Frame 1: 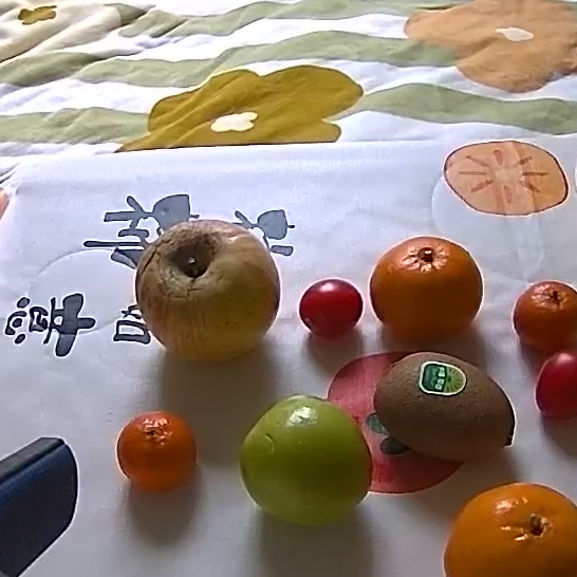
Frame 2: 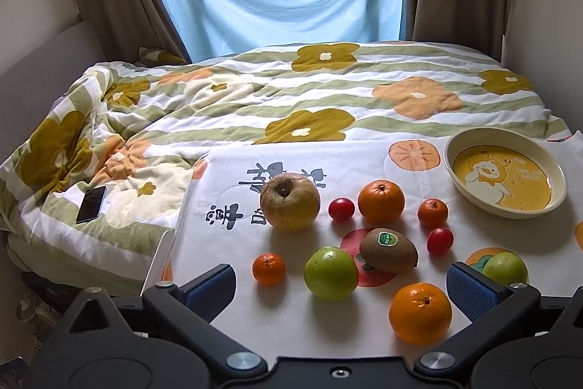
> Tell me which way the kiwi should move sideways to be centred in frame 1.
Left
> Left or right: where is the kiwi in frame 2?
Right
